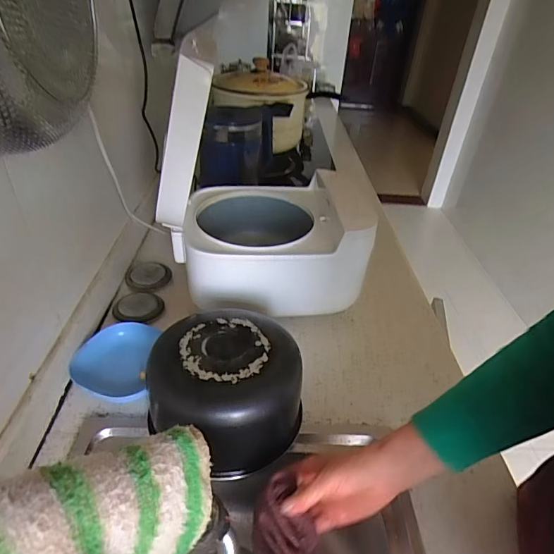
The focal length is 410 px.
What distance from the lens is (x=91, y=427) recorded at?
50.6cm

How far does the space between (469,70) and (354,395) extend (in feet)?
6.91

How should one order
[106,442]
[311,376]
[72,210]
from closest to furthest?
[106,442] < [311,376] < [72,210]

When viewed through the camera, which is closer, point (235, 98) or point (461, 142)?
point (235, 98)

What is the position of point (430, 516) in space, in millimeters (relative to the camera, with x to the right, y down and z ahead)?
(167, 261, 441)

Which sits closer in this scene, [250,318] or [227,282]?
[250,318]

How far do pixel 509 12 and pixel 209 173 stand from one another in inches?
79.79

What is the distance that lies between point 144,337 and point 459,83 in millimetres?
2189

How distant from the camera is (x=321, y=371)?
0.61 meters

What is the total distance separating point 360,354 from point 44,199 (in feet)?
1.83

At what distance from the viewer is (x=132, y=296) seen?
69.4 cm

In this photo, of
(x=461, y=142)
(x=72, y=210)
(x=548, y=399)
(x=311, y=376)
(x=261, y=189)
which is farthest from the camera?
(x=461, y=142)

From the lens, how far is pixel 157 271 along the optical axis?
30.05 inches

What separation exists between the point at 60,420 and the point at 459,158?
2.61m

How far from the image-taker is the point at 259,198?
0.75 metres

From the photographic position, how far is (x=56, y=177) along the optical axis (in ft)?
2.03

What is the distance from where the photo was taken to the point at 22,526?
11.3cm

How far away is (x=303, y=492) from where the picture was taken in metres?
0.40

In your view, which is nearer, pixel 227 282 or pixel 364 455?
pixel 364 455

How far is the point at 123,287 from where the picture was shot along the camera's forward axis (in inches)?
28.52

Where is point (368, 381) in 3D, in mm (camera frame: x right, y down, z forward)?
(135, 155, 600)

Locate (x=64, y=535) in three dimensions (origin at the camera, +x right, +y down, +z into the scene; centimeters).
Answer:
(-6.2, 7.6, 11.9)

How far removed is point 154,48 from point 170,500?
92.2 cm
